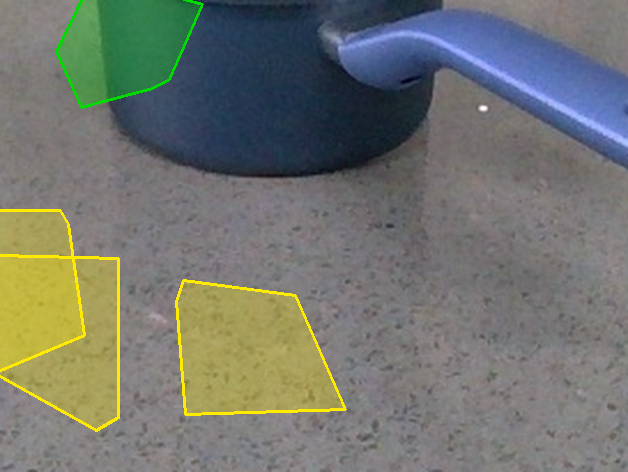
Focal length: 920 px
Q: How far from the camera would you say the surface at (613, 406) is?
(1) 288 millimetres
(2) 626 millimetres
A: 1
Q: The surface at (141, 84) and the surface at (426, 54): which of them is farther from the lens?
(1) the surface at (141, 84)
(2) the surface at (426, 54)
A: 1
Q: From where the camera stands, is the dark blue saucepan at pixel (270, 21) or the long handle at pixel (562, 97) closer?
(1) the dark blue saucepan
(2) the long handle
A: 2
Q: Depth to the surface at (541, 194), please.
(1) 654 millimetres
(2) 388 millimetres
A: 2
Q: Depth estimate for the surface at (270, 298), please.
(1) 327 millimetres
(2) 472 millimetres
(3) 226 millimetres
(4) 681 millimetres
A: 1
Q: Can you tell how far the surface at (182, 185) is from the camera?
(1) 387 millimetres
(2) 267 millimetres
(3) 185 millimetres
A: 1
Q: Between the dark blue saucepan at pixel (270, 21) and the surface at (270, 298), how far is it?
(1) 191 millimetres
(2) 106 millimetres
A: 2
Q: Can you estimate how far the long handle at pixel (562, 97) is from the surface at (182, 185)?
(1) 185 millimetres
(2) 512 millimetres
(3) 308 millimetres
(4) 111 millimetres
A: 1
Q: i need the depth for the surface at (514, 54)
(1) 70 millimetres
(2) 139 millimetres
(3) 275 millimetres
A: 3
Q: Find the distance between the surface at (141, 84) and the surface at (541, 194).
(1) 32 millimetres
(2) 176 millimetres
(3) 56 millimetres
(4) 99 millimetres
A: 2
